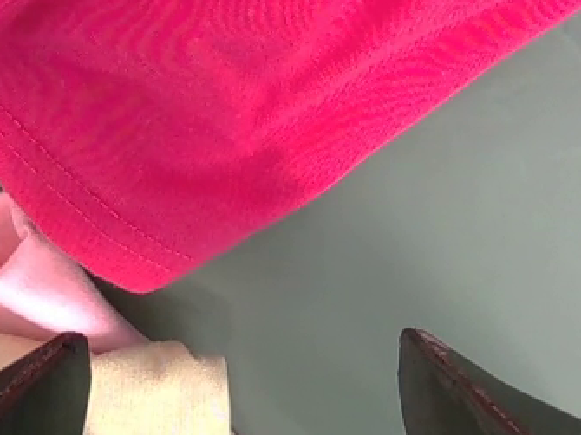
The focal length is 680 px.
Which of these is closer to the viewer: the spot at pixel column 28, row 210 or the spot at pixel column 488, row 319?
The spot at pixel column 28, row 210.
Identify whichever of the spot at pixel column 456, row 238 and the spot at pixel column 254, row 45 lies farther from the camera.
The spot at pixel column 456, row 238.
which one closer to camera, the spot at pixel column 580, row 333 or the spot at pixel column 578, row 73?
The spot at pixel column 578, row 73.
